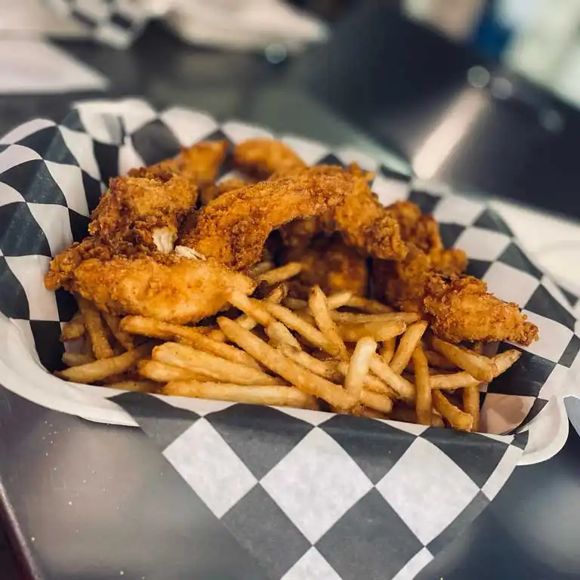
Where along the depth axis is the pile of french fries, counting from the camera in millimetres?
Estimated at 374 mm.
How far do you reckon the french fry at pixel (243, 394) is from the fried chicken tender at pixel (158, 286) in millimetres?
Somewhere around 61 mm.
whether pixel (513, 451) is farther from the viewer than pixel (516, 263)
No.
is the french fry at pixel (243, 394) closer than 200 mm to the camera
No.
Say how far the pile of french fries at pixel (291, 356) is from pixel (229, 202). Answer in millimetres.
It's about 91 mm.
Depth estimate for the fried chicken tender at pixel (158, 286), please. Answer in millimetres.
Estimated at 378 mm.
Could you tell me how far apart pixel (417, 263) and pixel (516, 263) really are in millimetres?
My estimate is 60 mm.
